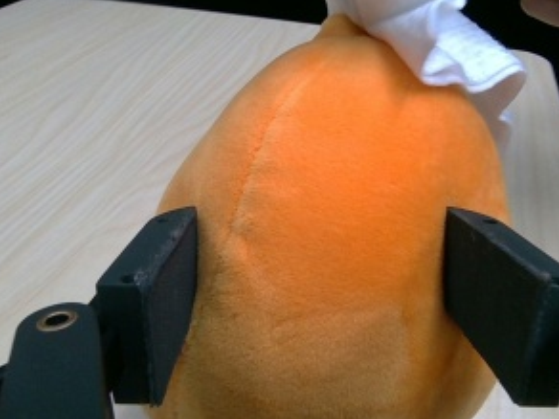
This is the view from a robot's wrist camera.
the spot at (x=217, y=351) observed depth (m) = 0.085
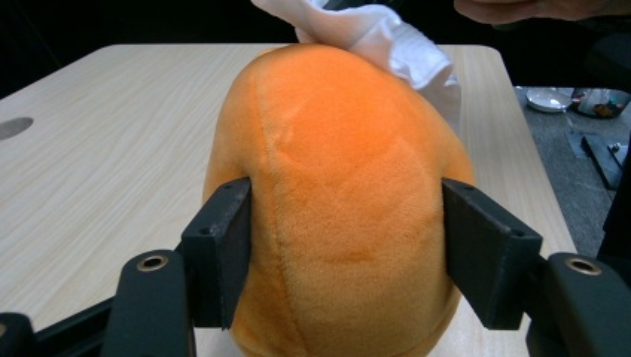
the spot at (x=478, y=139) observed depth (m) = 0.266
